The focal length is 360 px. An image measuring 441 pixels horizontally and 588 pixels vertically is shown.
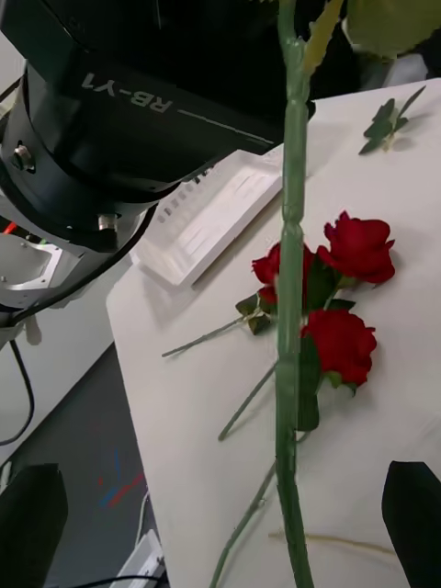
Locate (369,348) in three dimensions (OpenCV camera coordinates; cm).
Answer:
(14.4, 5.0, 33.8)

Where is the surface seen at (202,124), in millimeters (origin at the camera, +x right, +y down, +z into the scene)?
(-5, -65, 136)

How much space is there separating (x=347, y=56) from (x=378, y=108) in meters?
0.847

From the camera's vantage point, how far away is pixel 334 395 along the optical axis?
36.1cm

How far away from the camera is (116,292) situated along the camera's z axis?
1.012m

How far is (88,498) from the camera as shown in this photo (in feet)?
5.981

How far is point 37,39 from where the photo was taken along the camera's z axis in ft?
0.338

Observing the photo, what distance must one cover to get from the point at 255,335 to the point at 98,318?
224.4 centimetres

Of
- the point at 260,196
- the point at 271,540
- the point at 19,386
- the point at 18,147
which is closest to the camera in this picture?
the point at 18,147

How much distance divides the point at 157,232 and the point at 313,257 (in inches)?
20.86

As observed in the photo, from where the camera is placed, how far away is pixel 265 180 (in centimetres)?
74.5

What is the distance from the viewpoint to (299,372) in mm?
325

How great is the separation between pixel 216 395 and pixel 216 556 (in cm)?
18.0

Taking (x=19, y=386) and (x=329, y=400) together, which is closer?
(x=329, y=400)

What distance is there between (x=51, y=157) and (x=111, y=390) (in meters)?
2.338

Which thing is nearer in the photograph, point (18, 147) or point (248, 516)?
point (18, 147)

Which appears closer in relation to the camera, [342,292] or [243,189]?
[342,292]

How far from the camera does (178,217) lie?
2.868ft

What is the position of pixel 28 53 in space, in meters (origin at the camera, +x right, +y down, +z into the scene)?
(-0.057, -0.073, 0.108)

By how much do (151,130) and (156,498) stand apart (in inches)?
17.50

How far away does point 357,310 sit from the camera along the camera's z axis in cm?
40.3

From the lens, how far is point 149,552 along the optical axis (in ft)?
4.333

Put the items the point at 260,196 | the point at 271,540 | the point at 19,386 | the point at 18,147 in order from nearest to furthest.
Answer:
the point at 18,147
the point at 271,540
the point at 260,196
the point at 19,386
